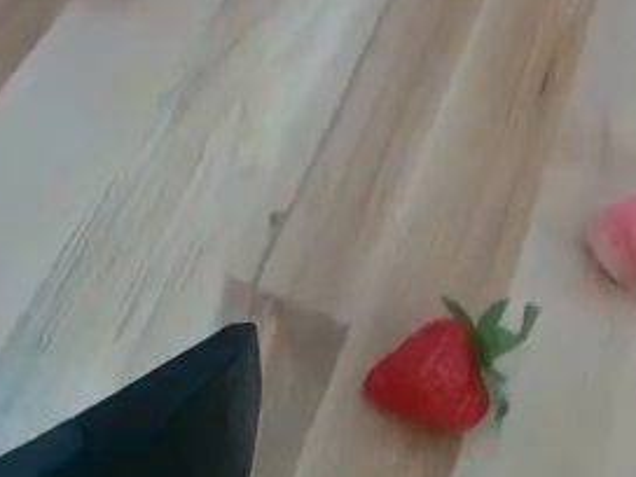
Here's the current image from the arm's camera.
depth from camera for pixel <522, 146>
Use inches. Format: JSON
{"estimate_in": 10.6}
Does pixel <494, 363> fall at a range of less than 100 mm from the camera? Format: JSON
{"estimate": false}
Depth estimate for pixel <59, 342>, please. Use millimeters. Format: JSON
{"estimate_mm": 221}
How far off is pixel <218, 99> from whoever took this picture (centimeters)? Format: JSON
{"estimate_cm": 25.9}
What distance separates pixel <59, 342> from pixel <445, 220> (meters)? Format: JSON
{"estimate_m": 0.125}
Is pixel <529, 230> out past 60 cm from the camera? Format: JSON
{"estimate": false}
